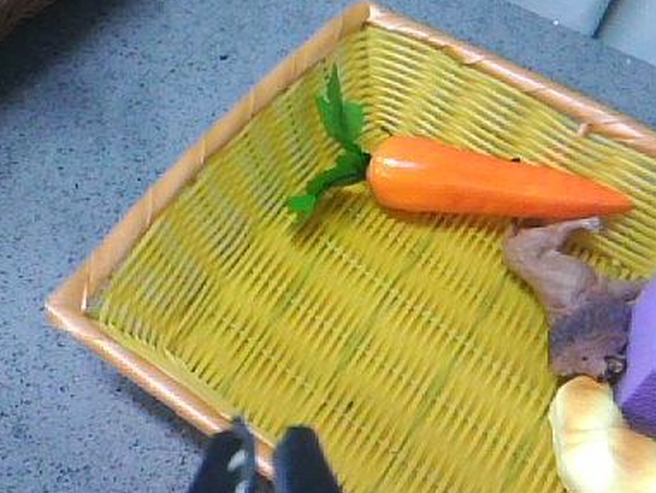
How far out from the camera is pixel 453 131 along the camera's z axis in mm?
510

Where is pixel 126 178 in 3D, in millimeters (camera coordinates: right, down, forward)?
(-119, -40, 489)

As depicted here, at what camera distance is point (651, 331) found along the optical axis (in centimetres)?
40.2

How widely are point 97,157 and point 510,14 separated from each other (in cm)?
33.0

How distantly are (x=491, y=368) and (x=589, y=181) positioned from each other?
117 mm

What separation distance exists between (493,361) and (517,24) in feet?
0.977

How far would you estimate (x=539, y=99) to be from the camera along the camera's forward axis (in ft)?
1.595

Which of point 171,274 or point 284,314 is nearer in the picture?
point 171,274

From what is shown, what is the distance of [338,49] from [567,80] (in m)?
0.190

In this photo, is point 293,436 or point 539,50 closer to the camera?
point 293,436

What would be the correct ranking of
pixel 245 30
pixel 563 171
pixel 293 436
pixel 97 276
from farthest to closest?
pixel 245 30, pixel 563 171, pixel 97 276, pixel 293 436

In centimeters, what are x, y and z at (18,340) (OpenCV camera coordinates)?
(-15.6, 4.7, 41.3)

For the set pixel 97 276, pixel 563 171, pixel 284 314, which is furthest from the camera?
pixel 563 171

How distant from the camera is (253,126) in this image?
44.6 cm

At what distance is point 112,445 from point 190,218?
11.6 centimetres

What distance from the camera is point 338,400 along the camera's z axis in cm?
41.1

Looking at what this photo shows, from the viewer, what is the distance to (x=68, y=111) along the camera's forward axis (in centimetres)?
51.6

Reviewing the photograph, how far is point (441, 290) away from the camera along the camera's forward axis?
46.4 cm

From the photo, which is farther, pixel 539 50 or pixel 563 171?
pixel 539 50

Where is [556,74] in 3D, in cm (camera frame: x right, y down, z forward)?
(15.7, -11.8, 60.4)

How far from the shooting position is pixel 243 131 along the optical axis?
440 mm

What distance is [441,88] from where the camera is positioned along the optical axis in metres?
0.507

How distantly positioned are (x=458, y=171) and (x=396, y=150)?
0.035 meters
